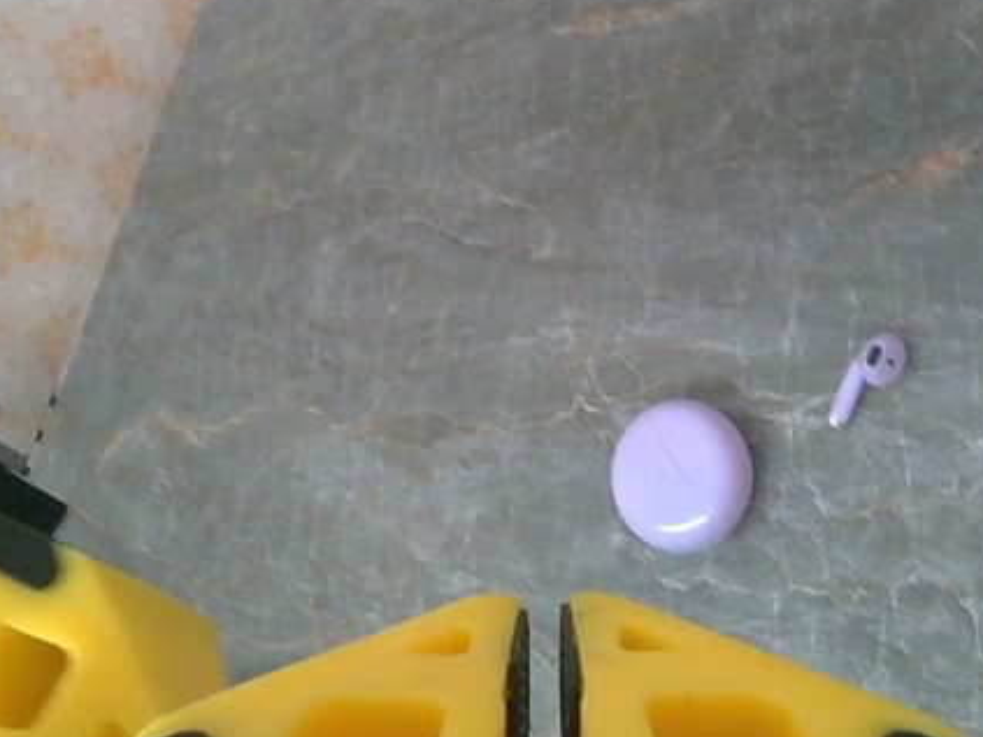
Horizontally, relative to the lavender case at column 682, row 473, is the loose earbud left or right in the picture? Right.
Robot gripper fingers open to 10 centimeters: is the lavender case at column 682, row 473 narrow enough to fit between them? Return a boolean. True
